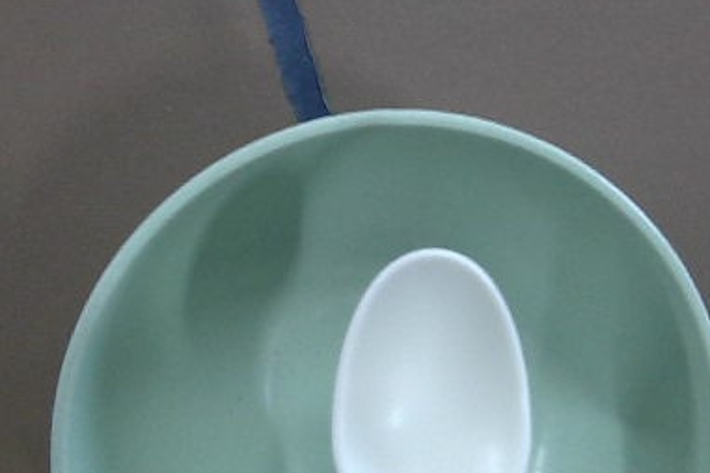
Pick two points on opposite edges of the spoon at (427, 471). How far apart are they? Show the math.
Physical span ≈ 3.2 cm
Edge pixels: (338, 471), (524, 471)
Apparent span = 524 - 338 = 186 px
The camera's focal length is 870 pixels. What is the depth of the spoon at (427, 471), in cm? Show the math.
Distance from the camera = focal length * physical span / apparent span = 870 * 3.2 / 186 = 15.0 cm
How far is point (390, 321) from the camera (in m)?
0.160
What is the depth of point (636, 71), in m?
0.224
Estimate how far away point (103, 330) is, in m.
0.172
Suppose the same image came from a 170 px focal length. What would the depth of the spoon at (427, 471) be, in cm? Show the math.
Distance from the camera = focal length * physical span / apparent span = 170 * 3.2 / 186 = 2.9 cm
